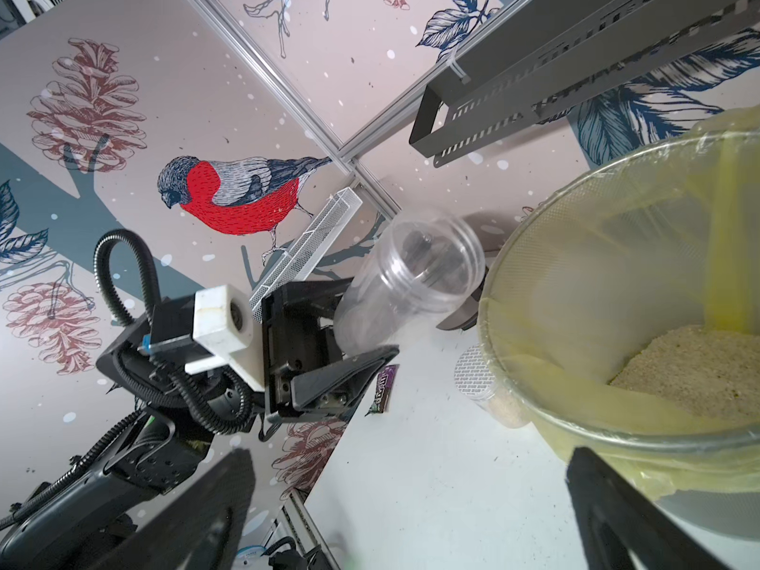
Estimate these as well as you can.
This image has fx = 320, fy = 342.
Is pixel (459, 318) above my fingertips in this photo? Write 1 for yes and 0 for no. 1.
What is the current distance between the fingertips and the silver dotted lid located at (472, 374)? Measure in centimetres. Estimated at 41.9 centimetres.
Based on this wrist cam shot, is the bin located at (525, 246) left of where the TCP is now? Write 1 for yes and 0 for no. 0
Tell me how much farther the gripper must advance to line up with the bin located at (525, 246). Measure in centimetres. The bin located at (525, 246): 27.8 centimetres.
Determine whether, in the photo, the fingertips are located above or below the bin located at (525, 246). In the photo, the fingertips are below the bin located at (525, 246).
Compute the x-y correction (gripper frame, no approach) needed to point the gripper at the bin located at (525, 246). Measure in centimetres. In the gripper's frame, pointing the fingers straight at the bin located at (525, 246) calls for a shift of 12.7 centimetres right and 4.0 centimetres down.
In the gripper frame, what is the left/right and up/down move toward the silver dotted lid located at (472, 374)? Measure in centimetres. The gripper should go 9.3 centimetres right and 25.3 centimetres down.
